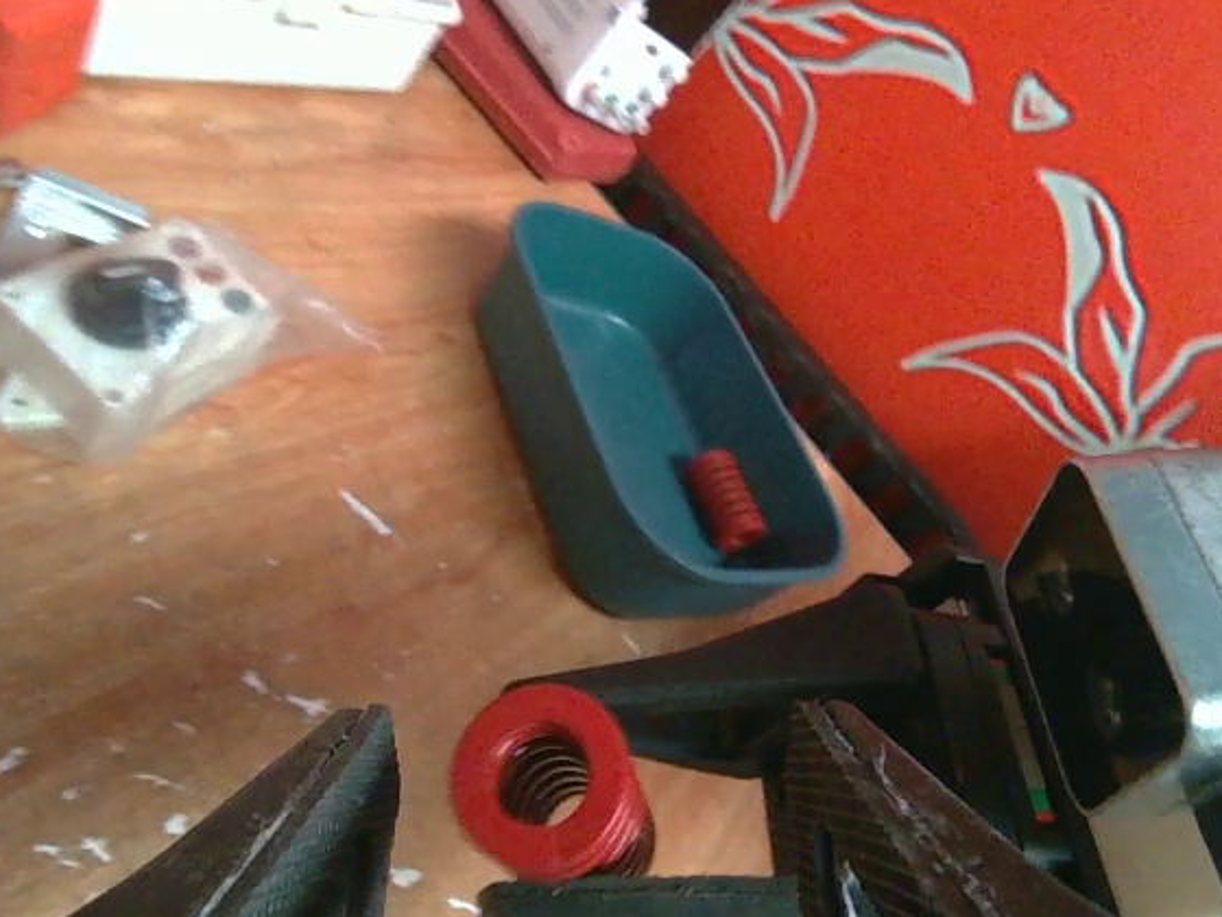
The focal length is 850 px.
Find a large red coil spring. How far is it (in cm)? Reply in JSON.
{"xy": [542, 749], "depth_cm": 14.6}
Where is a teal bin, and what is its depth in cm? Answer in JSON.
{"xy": [625, 367], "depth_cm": 54.5}
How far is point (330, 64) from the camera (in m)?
0.52
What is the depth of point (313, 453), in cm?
36.5
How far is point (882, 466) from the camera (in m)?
0.67
